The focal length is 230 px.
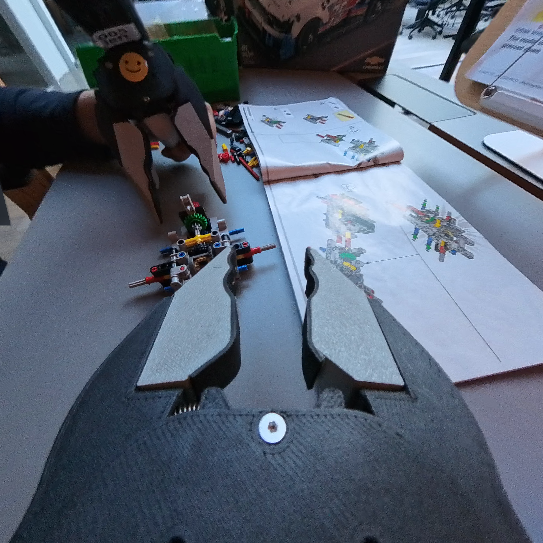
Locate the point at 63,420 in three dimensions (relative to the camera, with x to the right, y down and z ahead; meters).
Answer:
(-0.137, 0.098, 0.151)

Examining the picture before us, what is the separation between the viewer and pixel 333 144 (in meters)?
0.339

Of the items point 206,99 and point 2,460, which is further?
point 206,99

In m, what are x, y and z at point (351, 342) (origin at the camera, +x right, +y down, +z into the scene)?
(0.026, 0.023, 0.074)

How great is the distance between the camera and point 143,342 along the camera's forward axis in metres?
0.073

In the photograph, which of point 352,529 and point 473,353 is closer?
point 352,529

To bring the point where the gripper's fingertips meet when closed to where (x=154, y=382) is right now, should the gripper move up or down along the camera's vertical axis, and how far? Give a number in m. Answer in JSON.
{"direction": "down", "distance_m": 0.044}

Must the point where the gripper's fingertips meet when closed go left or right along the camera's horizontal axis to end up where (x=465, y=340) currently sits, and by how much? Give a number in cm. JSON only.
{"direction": "right", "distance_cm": 14.2}

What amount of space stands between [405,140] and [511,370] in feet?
1.108

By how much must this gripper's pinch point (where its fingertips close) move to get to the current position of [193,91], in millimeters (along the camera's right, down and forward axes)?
(-79, -170, 80)

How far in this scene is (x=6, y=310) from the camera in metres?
0.205

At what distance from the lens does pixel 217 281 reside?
0.102m

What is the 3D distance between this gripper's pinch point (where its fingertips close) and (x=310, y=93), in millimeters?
508

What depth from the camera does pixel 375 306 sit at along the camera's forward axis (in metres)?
0.089

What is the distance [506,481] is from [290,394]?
123mm

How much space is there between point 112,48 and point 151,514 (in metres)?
0.325

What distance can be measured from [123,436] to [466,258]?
26.9 cm

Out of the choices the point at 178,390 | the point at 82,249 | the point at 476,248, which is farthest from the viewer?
the point at 82,249

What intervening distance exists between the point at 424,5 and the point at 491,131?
536.2cm

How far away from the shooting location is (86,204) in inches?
11.51

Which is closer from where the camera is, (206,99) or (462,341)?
(462,341)

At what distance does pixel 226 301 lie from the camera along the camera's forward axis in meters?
0.090

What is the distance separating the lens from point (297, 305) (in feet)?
0.631

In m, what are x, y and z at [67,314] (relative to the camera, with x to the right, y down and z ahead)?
(-0.178, 0.038, 0.199)

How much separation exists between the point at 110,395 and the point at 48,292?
0.228 meters

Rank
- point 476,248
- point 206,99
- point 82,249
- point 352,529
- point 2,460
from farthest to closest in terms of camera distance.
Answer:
1. point 206,99
2. point 82,249
3. point 476,248
4. point 2,460
5. point 352,529

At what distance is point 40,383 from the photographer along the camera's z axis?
0.166 metres
